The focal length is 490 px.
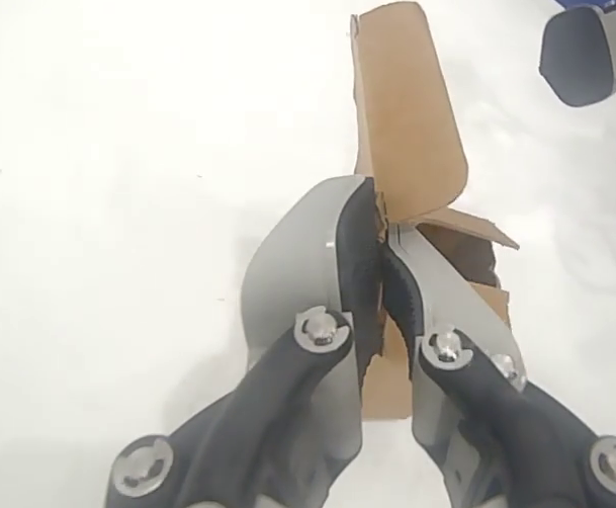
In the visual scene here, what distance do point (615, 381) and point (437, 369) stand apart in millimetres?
303

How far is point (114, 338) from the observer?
265 millimetres

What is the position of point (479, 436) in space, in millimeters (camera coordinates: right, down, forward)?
(28, 30, 76)

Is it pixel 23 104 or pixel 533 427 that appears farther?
pixel 23 104

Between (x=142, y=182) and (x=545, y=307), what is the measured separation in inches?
10.82

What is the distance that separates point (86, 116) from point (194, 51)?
3.36 inches

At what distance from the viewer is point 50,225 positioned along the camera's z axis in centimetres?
28.0

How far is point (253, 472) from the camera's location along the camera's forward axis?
70 mm

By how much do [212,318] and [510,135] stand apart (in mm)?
270

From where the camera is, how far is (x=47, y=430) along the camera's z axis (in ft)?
0.81

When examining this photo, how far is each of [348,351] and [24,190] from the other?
25.9 cm

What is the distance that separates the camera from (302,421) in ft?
0.27

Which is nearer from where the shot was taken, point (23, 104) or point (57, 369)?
point (57, 369)

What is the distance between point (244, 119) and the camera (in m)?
0.33

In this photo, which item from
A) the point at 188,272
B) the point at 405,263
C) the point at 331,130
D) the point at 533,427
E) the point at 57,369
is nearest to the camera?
the point at 533,427

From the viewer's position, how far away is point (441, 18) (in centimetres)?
40.6

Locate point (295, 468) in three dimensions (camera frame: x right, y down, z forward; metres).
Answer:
(-0.002, 0.034, 0.080)

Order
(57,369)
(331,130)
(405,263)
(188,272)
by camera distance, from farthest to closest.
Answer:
(331,130) → (188,272) → (57,369) → (405,263)

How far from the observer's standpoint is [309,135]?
33.3cm

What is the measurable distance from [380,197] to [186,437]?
0.229ft

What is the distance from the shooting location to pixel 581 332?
1.048 feet

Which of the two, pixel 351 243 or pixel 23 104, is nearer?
pixel 351 243

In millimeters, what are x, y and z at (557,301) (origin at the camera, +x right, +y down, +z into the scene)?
(177, 35, 324)
